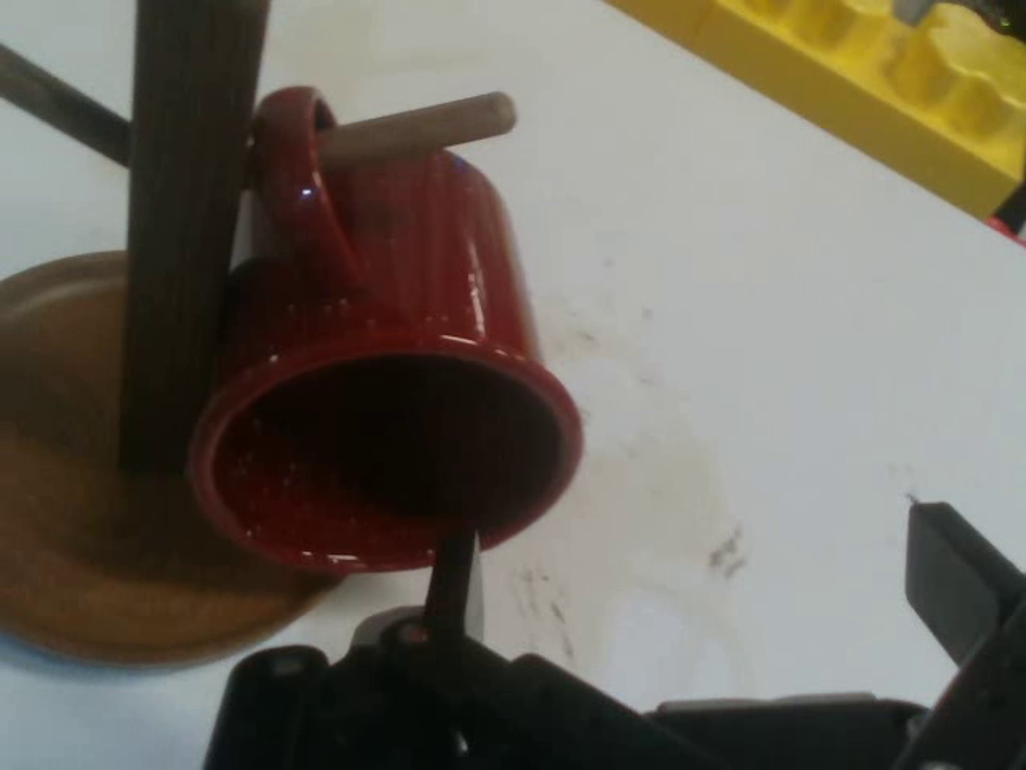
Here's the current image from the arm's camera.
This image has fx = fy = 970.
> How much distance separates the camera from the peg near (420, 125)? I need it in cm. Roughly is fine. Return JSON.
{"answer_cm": 22}
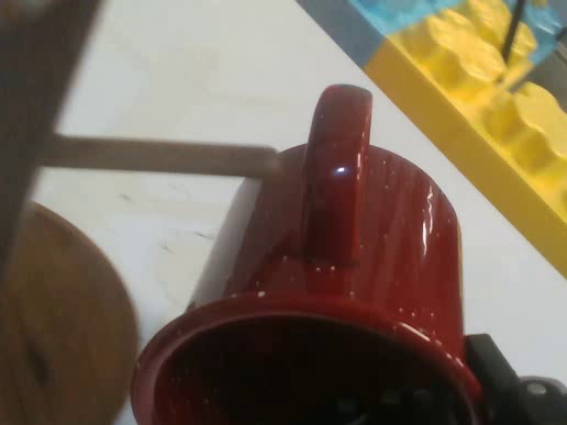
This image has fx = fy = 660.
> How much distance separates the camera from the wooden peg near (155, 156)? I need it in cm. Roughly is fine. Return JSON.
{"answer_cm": 19}
